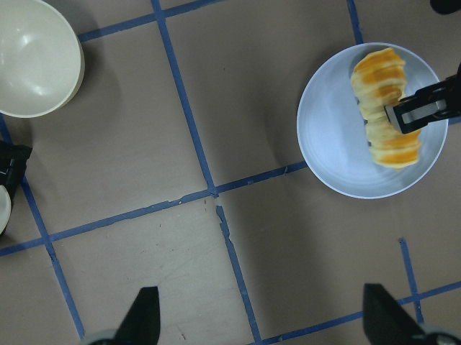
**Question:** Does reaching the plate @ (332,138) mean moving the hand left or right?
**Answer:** right

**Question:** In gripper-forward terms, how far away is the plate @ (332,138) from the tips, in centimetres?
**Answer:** 30.3 cm

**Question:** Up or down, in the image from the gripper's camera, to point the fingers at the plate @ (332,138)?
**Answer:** up

